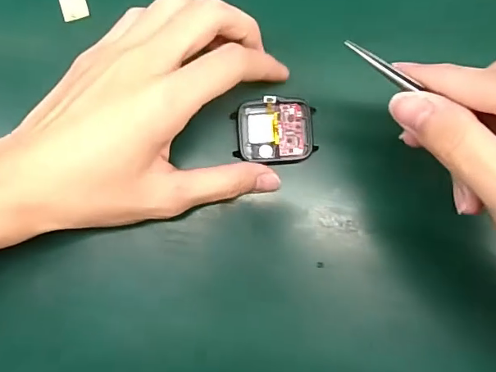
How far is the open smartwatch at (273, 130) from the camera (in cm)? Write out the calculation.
Edge pixels: (236, 130), (313, 130)
Actual size ~ 4.5 cm
Apparent size = 313 - 236 = 77 px
Focal length ~ 470 px
Depth = focal length * actual size / apparent size = 470 * 4.5 / 77 = 27.5 cm
